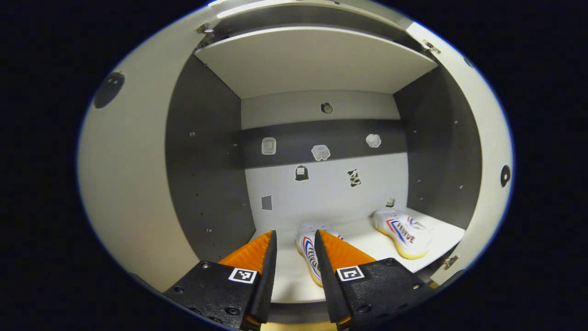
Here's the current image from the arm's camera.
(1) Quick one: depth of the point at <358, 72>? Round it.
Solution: 26 centimetres
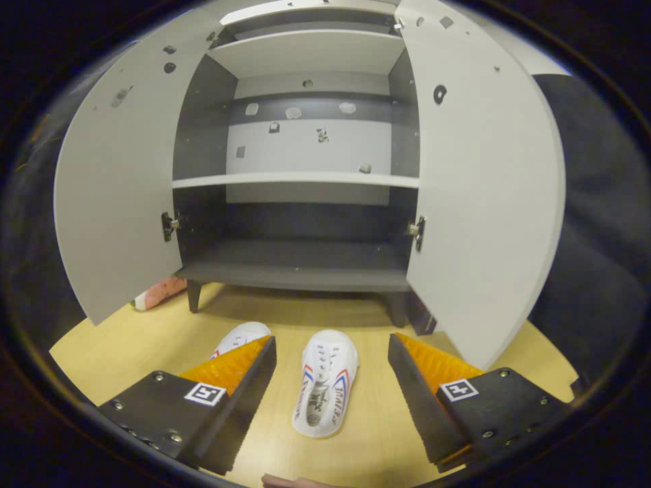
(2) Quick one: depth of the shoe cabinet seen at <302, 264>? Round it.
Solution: 43 centimetres
